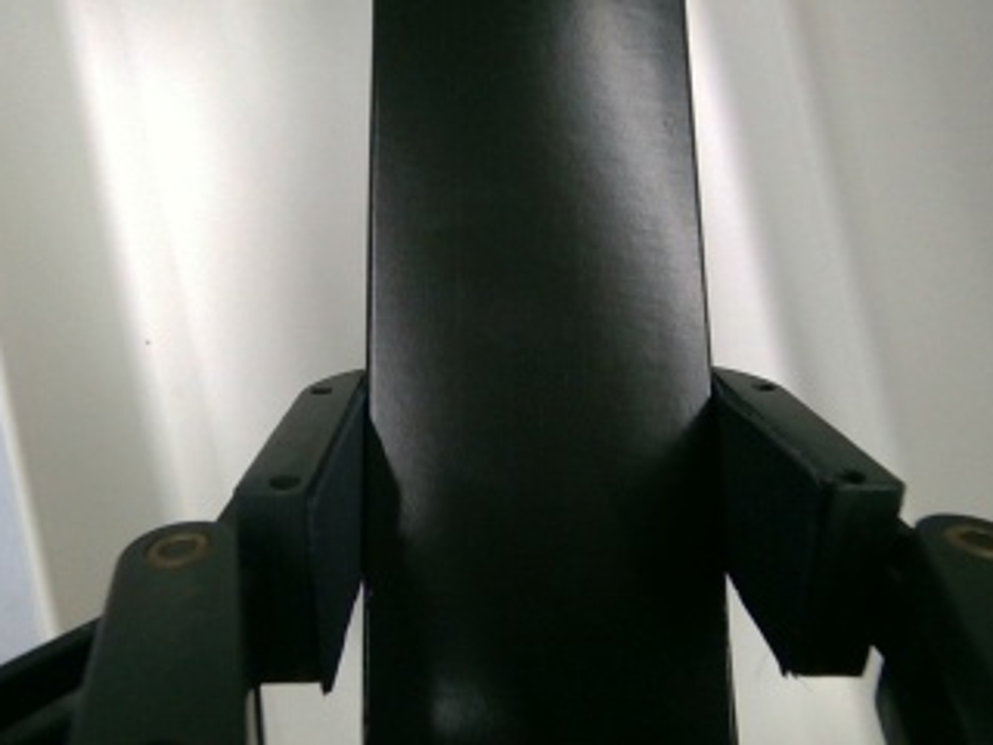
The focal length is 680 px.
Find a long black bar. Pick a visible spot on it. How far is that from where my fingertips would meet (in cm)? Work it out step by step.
Where the fingertips would meet: pixel (533, 411), depth ~ 11.2 cm
Long black bar: pixel (547, 628), depth ~ 8.4 cm
Ahead = object depth - fingertip depth = 8.4 - 11.2 = -2.8 cm
Right of the fingertips ~ 0.0 cm
Down from the fingertips ~ 2.5 cm
Distance = sqrt(ahead**2 + right**2 + down**2) = sqrt((-2.8)**2 + 0.0**2 + 2.5**2) = 3.8 cm
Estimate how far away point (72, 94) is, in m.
0.154
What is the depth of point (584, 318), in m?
0.092
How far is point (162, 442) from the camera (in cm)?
15.5
